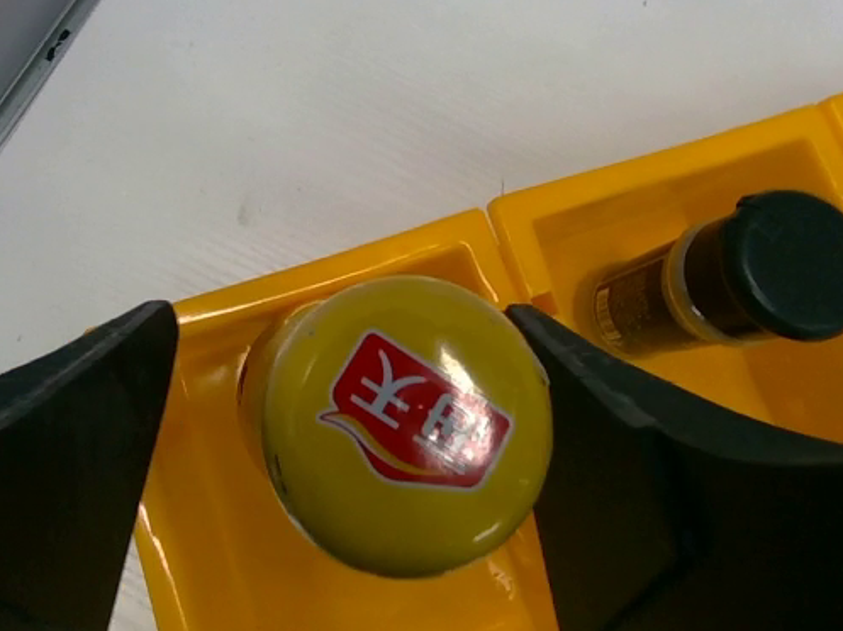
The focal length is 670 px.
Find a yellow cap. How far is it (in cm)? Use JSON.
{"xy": [397, 401], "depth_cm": 8.5}
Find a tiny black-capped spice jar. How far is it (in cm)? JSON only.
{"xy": [782, 268], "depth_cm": 17.1}
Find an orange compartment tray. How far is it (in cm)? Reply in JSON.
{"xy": [231, 570], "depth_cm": 22.9}
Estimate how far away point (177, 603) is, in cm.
17.0
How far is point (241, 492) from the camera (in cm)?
24.1
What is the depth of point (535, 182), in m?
0.283
